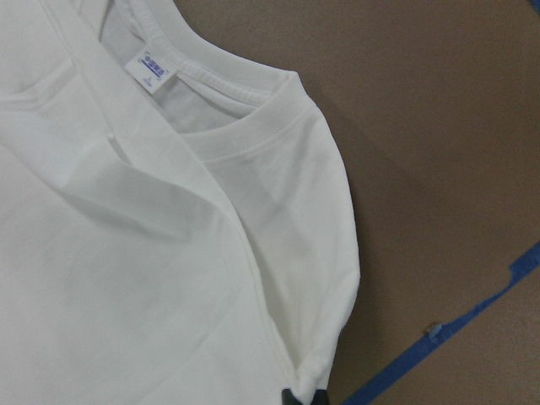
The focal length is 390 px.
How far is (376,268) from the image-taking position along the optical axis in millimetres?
240

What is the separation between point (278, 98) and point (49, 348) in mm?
222

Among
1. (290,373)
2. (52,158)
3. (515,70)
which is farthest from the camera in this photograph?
(52,158)

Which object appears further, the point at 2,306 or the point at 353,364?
the point at 2,306

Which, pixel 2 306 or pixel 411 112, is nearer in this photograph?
pixel 411 112

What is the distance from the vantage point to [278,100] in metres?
0.251

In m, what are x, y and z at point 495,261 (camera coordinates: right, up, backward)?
(0.132, -0.036, -0.229)

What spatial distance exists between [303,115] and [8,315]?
238 mm

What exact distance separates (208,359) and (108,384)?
74mm

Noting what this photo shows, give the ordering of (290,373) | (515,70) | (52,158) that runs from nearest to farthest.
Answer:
(290,373) < (515,70) < (52,158)

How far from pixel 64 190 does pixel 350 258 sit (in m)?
0.186

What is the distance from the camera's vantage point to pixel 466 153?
0.235 meters

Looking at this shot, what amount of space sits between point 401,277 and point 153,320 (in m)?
0.156

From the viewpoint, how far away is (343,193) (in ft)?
0.711

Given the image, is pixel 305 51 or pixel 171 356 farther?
pixel 305 51

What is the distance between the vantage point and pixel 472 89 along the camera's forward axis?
0.777 feet

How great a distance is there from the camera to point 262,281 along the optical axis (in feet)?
0.725

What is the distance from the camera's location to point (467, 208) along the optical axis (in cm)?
23.3

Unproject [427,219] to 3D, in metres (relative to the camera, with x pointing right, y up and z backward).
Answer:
(0.095, -0.011, -0.236)

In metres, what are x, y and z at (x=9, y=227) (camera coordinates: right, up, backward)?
(-0.177, -0.018, -0.264)

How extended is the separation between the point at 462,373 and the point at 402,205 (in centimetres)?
10.4

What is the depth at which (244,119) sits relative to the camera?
253 mm

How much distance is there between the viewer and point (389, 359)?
0.775 ft
